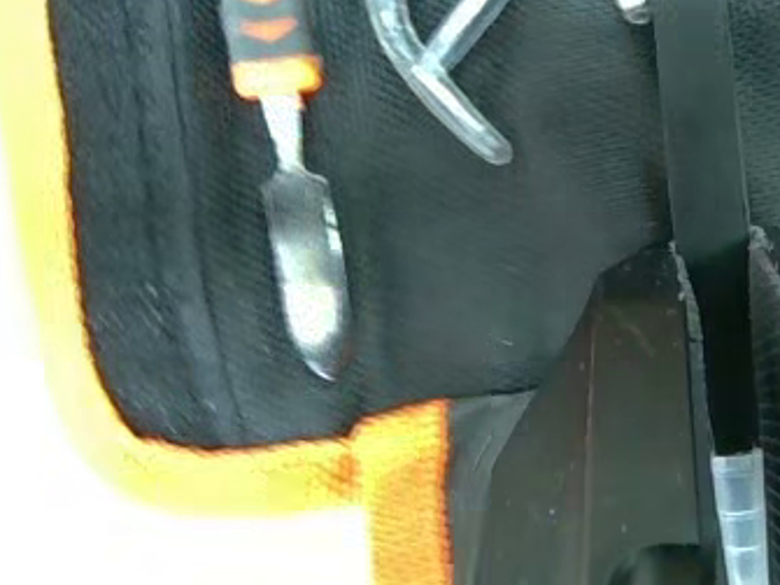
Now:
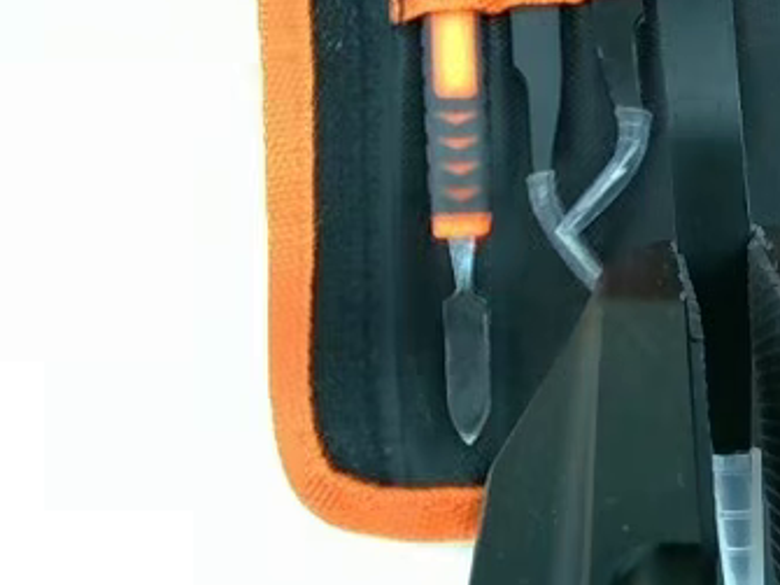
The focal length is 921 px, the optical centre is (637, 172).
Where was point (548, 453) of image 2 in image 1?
on the gripper
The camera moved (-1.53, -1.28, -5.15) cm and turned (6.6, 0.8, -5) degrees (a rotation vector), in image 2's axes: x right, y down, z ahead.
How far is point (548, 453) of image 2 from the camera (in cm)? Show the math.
Same point in image 1: it moves with the camera, so can't triangulate
Depth ≈ 6.5 cm
